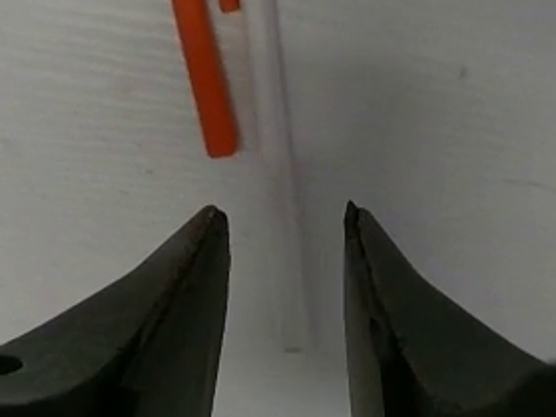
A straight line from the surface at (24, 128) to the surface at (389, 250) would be 4.2 in long.
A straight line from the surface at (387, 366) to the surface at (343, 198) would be 4.4 in long.
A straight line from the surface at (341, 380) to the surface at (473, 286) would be 1.8 in long.
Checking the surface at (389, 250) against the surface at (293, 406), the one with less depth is the surface at (389, 250).
